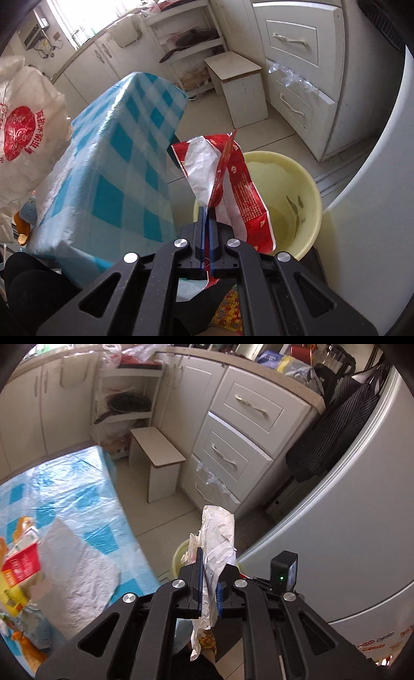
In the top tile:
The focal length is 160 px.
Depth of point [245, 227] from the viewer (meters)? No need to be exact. 0.11 m
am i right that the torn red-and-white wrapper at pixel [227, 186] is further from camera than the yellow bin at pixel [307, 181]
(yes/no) no
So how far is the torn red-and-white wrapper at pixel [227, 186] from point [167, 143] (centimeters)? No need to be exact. 43 cm
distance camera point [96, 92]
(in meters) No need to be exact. 0.91 m
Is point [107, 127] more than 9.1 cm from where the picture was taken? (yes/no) yes
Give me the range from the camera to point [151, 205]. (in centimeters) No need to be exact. 29 cm
